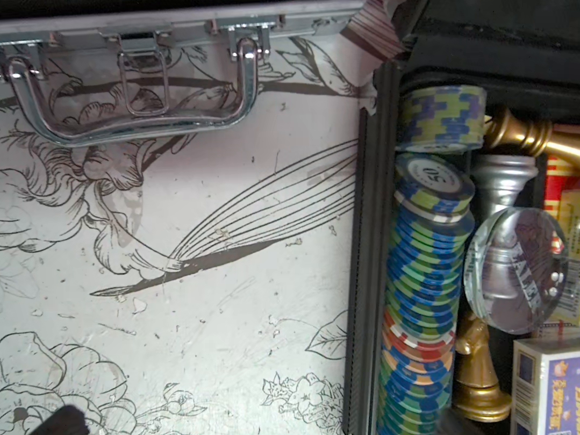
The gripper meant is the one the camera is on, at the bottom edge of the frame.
If the hand keeps moving straight where it points, how far until the fingertips are level with the handle at pixel (131, 126)?
10.8 cm
If the gripper were to line up with the handle at pixel (131, 126), would it shift left or right?
left
